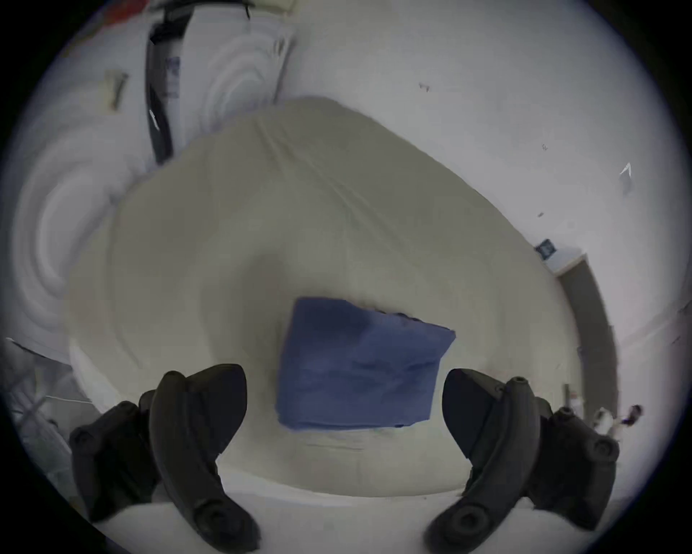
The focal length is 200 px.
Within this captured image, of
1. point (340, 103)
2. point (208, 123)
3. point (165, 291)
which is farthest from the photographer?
point (340, 103)

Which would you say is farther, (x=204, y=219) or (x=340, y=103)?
(x=340, y=103)

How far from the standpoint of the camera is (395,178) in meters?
0.473

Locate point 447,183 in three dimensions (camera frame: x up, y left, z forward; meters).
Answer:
(0.338, -0.361, 0.624)

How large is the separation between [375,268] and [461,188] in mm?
612

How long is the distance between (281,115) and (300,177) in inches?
10.41

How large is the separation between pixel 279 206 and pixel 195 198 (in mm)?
142

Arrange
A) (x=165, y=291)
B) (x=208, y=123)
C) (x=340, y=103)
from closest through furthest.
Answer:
1. (x=165, y=291)
2. (x=208, y=123)
3. (x=340, y=103)

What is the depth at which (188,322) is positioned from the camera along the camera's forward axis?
19.9 cm

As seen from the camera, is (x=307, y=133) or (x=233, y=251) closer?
(x=233, y=251)

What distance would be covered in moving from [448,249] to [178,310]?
52.8 cm

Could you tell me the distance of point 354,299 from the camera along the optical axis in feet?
0.987

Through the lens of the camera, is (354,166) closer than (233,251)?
No

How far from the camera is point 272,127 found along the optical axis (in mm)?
372

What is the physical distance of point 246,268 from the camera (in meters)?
0.252

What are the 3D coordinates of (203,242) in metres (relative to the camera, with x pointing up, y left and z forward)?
(0.050, 0.199, 0.238)

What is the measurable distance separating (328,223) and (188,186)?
25.3 cm

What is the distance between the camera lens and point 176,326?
0.190m

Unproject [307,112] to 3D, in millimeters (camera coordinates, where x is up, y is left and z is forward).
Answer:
(478, 113, 459)

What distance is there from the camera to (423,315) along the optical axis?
348 mm

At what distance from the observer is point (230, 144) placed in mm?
311

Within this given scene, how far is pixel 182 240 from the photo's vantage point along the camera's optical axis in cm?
22.6

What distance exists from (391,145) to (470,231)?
36.8 centimetres
